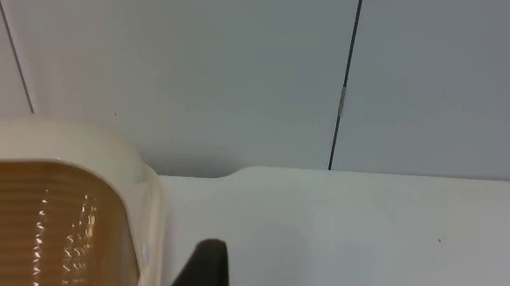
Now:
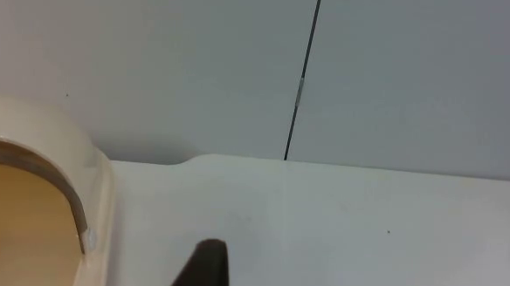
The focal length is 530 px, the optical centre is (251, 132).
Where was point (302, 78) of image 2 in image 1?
[344, 87]
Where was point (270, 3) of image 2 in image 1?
[308, 14]
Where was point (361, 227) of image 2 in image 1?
[412, 235]
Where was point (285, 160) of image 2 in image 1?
[329, 169]
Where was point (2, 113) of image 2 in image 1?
[57, 136]
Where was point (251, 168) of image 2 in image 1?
[295, 179]
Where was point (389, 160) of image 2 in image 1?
[438, 165]
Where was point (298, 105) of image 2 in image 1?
[340, 114]
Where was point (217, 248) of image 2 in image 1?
on the gripper
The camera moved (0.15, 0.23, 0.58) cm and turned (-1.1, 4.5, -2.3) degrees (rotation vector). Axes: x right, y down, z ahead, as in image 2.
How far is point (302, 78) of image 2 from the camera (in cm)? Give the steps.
Same point in image 1: (344, 87)
Lens distortion: small
Without the rotation = (344, 87) rotated by (1.1, -4.5, 2.3) degrees = (304, 80)
Parallax in x = 304 - 302 = 2 px, too small to triangulate
Depth by eye ≈ 64.5 cm
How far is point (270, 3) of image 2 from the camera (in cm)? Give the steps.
Same point in image 1: (308, 14)
Lens distortion: small
Without the rotation = (308, 14) rotated by (1.1, -4.5, 2.3) degrees = (271, 6)
Parallax in y = 6 - 3 = 3 px, too small to triangulate
Depth by eye ≈ 57.2 cm
